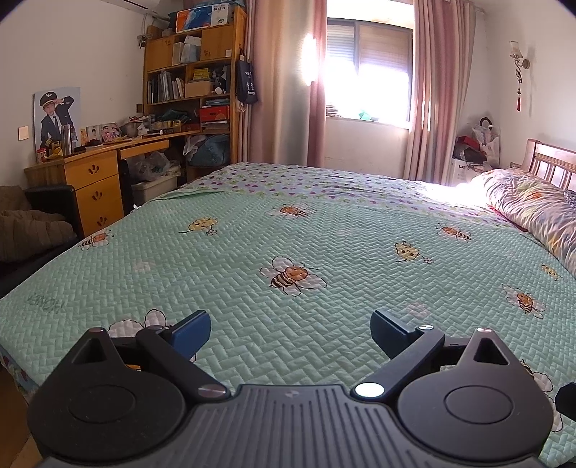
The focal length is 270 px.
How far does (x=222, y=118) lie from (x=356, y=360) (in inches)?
89.41

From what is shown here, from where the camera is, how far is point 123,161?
1548 millimetres

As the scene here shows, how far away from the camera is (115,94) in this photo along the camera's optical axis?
5.392 ft

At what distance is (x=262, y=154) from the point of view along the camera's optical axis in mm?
2393

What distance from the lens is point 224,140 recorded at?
221.9 cm

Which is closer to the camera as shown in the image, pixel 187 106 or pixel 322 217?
pixel 322 217

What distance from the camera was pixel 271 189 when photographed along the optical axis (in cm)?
118.5

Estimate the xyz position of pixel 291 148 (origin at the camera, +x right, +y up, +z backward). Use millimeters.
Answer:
(5, 935, -2395)

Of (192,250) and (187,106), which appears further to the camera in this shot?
(187,106)

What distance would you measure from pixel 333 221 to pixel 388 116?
98.77 inches

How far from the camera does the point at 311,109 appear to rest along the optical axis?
7.384 ft

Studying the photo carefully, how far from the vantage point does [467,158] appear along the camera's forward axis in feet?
6.507

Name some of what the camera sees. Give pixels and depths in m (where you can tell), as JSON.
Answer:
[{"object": "bright window", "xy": [367, 86]}, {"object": "wooden desk", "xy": [97, 173], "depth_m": 1.181}, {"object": "green quilted bedspread", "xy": [324, 252], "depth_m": 0.649}, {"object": "dark chair", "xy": [59, 200]}, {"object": "patterned duvet", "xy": [533, 212]}]

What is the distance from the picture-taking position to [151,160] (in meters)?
2.040

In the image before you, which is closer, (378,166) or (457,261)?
(457,261)

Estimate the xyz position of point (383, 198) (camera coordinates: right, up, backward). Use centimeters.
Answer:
(42.3, 23.1, -117.2)

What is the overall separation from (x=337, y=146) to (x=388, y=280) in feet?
7.266

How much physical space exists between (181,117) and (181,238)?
200.6cm
